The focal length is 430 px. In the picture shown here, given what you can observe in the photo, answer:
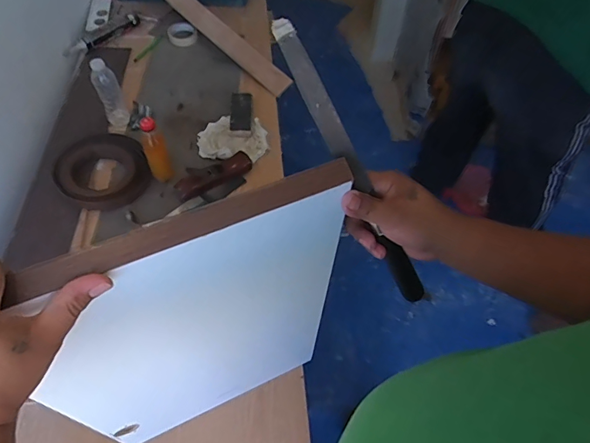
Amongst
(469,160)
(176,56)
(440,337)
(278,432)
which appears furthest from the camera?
(469,160)

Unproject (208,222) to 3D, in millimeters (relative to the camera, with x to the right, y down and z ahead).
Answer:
(-70, 1, 350)

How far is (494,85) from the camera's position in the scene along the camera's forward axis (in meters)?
1.075

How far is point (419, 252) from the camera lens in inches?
17.22

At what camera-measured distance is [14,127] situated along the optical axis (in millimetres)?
1106

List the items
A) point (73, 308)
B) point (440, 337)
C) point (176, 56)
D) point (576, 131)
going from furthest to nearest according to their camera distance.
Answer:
point (440, 337) → point (176, 56) → point (576, 131) → point (73, 308)

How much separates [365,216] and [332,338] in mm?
1104

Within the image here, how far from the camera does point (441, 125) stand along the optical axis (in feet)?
5.309

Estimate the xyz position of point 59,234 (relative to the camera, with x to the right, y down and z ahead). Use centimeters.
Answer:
(-50.4, 2.7, 92.6)

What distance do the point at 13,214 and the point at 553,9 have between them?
1.319 m

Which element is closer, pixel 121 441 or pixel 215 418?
pixel 121 441

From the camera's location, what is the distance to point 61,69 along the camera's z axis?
1.292 metres

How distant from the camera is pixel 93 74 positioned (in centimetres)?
106.0

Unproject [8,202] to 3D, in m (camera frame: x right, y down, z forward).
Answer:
(-0.698, -0.046, 1.057)

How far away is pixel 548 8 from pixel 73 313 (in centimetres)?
106.7

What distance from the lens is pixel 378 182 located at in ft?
1.372

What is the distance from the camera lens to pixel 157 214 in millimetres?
990

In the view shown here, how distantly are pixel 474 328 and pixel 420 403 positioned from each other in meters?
1.236

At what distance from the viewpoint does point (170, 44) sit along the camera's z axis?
1372mm

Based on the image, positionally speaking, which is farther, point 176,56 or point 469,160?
point 469,160

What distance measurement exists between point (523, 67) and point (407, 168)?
32.43 inches

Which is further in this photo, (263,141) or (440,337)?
(440,337)

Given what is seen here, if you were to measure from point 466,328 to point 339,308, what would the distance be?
42.9 centimetres
